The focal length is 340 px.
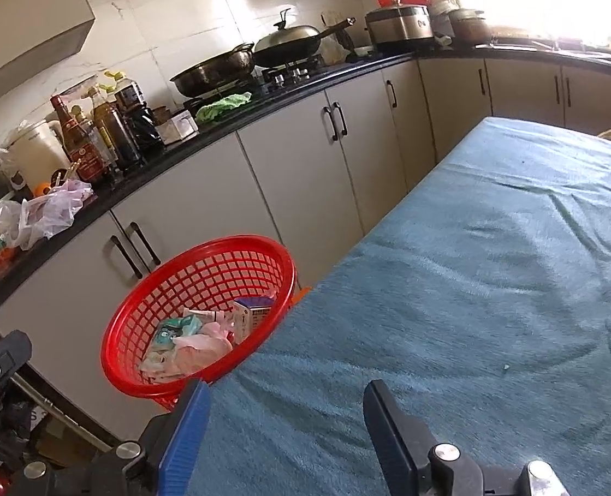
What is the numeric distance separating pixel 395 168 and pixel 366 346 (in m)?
1.369

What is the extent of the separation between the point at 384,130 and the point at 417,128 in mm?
308

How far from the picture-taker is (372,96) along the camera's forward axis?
1.237m

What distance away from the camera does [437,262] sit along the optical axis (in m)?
0.250

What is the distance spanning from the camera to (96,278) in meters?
0.660

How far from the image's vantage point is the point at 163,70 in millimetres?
1135

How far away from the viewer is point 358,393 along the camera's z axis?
0.580 feet

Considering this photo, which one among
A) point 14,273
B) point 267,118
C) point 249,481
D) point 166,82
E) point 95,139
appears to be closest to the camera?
point 249,481

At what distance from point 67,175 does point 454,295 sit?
766mm

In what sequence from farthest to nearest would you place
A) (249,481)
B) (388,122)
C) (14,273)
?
(388,122) → (14,273) → (249,481)

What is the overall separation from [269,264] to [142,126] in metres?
0.736

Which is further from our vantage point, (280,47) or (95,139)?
(280,47)

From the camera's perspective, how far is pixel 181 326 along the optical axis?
34.3 cm

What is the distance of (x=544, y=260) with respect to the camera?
218 mm

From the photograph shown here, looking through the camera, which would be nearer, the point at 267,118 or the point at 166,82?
the point at 267,118

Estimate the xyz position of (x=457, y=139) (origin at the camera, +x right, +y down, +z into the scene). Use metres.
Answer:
(0.787, -0.585, 1.563)

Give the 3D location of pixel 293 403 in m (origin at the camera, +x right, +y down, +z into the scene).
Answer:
(-0.006, 0.091, 0.183)

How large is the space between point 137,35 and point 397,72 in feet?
3.607

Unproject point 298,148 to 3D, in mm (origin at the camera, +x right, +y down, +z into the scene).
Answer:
(-19, -317, 1028)

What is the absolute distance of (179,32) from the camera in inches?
44.61

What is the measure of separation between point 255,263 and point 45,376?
66.5cm

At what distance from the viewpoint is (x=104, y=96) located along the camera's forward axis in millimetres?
678
